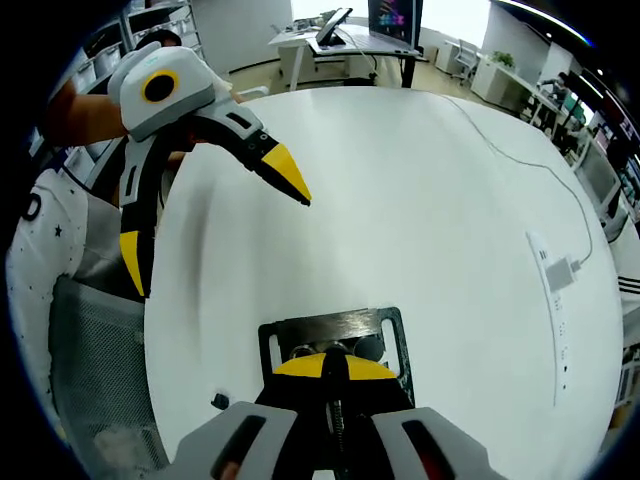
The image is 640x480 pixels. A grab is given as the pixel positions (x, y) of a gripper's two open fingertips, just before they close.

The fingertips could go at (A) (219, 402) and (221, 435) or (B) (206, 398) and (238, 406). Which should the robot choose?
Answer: B

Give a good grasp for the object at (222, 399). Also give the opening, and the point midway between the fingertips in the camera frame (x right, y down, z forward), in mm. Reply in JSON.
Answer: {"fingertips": [[218, 421], [224, 376]], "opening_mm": 58, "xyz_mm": [-112, 151, 159]}

